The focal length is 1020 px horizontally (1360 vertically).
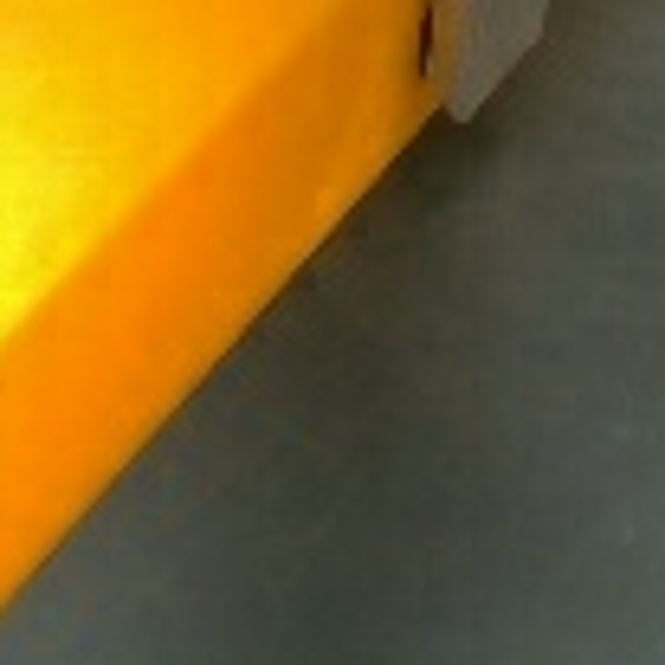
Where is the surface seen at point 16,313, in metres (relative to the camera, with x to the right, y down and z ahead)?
(-0.028, -0.001, 0.090)

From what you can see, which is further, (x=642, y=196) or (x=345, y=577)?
(x=642, y=196)

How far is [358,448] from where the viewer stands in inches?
5.06

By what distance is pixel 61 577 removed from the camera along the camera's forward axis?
12.1cm

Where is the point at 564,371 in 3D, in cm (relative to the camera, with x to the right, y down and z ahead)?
(3.0, 0.3, 13.4)

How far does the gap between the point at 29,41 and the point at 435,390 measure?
6.1 cm

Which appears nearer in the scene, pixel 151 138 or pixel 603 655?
pixel 151 138

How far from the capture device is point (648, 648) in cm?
12.1

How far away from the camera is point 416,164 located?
0.475 ft

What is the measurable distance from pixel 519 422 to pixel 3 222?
68 millimetres

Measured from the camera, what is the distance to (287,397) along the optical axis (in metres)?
0.131

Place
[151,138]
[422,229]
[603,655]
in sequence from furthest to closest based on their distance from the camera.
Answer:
[422,229] → [603,655] → [151,138]

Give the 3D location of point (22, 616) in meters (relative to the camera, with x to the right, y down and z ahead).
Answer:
(-0.036, 0.024, 0.119)

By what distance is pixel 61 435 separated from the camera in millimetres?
107

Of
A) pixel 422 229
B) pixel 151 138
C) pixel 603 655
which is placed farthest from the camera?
pixel 422 229

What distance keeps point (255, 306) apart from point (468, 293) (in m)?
0.029

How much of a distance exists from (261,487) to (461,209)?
0.041m

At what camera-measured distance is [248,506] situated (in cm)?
12.5

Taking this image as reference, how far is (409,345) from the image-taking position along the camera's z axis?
13.4 centimetres

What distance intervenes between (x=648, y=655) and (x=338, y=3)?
0.215 feet

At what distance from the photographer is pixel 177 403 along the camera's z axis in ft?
0.418
